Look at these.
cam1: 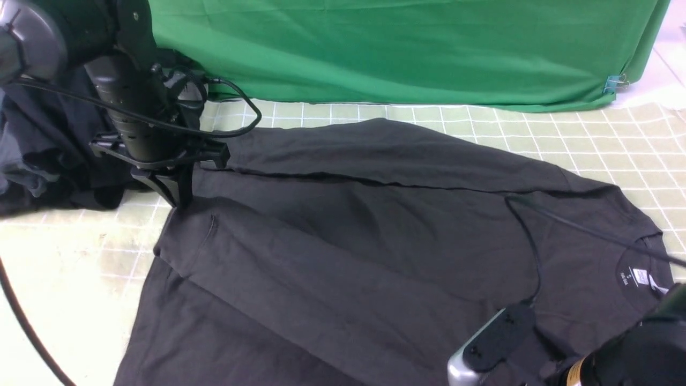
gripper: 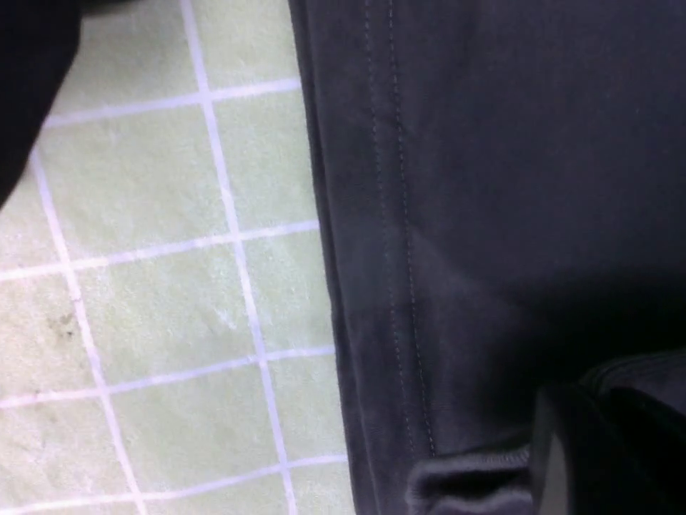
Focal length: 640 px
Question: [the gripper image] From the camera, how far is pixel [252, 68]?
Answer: Roughly 169 millimeters from the viewpoint.

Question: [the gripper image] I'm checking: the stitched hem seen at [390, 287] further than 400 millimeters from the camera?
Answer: no

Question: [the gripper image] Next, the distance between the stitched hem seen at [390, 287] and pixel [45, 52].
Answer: About 103 millimeters apart.

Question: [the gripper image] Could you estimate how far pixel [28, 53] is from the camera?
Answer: Its depth is about 124 millimeters.

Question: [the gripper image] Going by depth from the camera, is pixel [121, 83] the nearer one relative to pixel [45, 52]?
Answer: no

